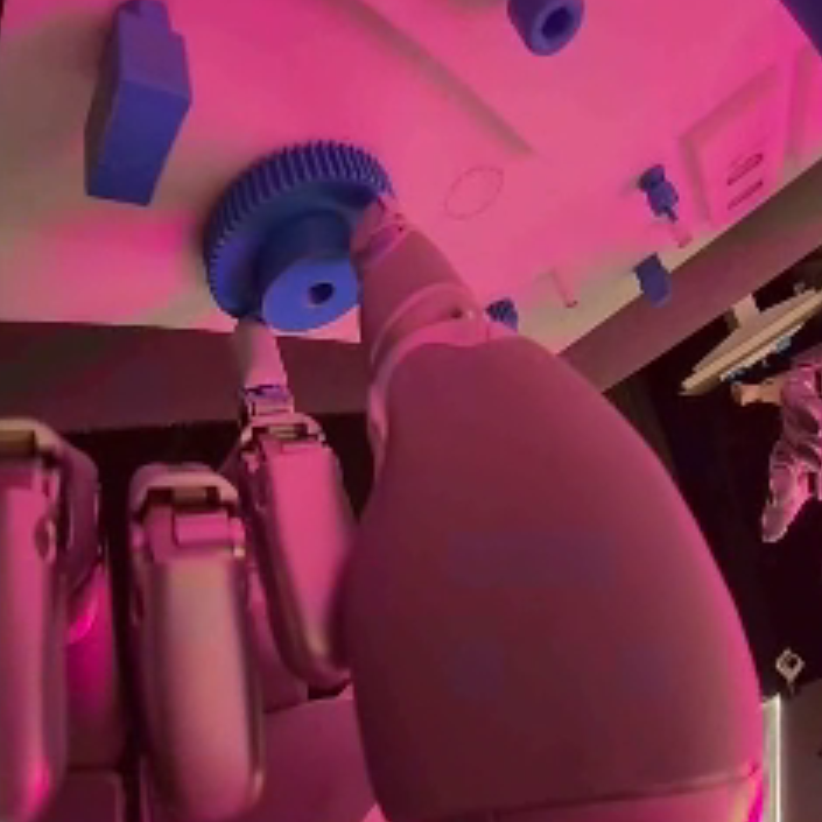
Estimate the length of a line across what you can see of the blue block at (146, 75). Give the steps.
Real size ≈ 3.0 cm
Endpoints: (117, 200), (163, 6)
Size in the image = sqrt((163 - 117)^2 + (200 - 6)^2) = 199 px
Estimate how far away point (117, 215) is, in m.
0.107
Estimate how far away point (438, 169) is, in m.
0.140
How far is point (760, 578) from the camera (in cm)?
193.7
